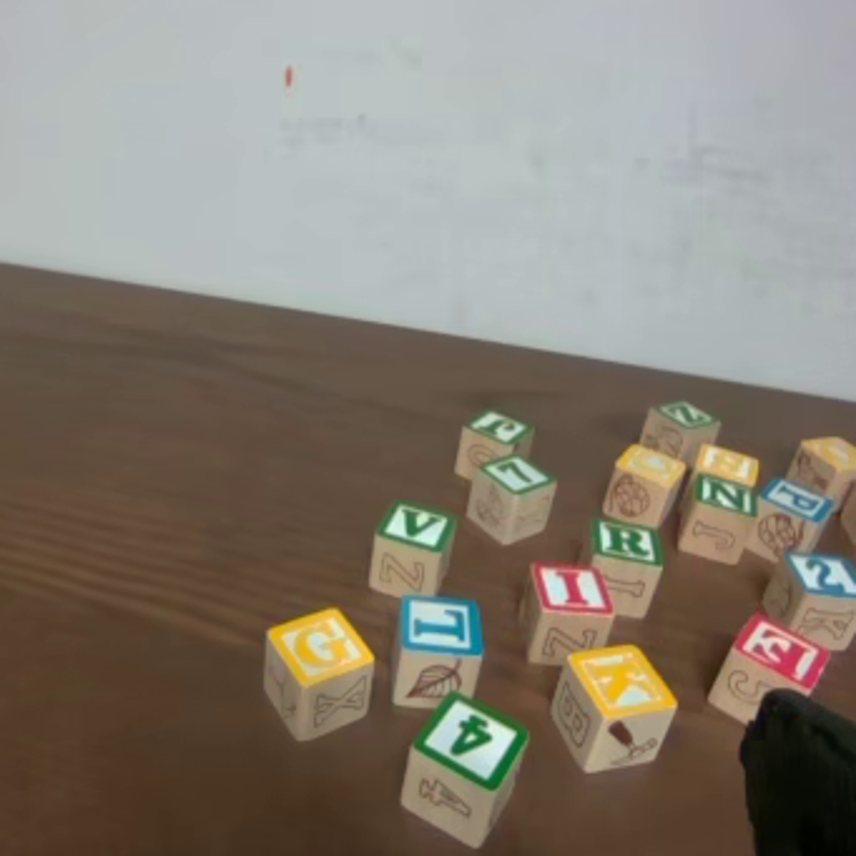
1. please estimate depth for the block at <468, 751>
25.9 cm, roughly.
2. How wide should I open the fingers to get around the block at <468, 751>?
Looks like 3.4 cm.
